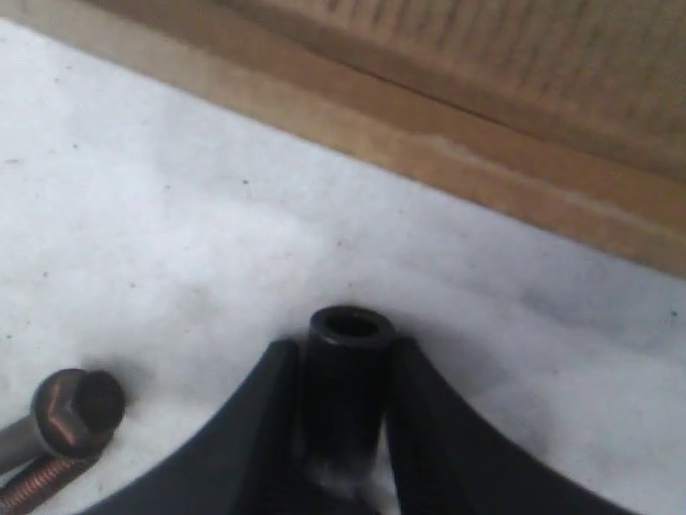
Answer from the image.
In terms of depth, which comes first from the camera: the point at 479,428 or the point at 129,229?
(1) the point at 479,428
(2) the point at 129,229
Answer:
1
Out of the point at 376,156 and the point at 115,469, which is closer in?
(1) the point at 115,469
(2) the point at 376,156
Answer:
2
Estimate, in the real 3D scene, the distance from the point at 479,428 to the point at 376,156.
(1) 4.6 centimeters
(2) 2.1 centimeters
Answer:
1
what depth is the point at 113,326 at
(1) 43.1 centimeters
(2) 82.4 centimeters
(3) 11.8 centimeters
(4) 22.6 centimeters
Answer:
3
What is the depth value of the point at 200,195?
(1) 10.8 centimeters
(2) 21.8 centimeters
(3) 5.4 centimeters
(4) 43.8 centimeters
Answer:
1
What depth does the camera see the point at 220,175 at?
(1) 3.9 centimeters
(2) 10.7 centimeters
(3) 6.4 centimeters
(4) 17.8 centimeters
Answer:
2
Distance, the point at 115,469 to the point at 113,326?
(1) 3.9 centimeters
(2) 7.9 centimeters
Answer:
1
Determine the distance from the point at 220,175 to the point at 200,195. Report lengths in centimeters.
Answer:
0.6 centimeters
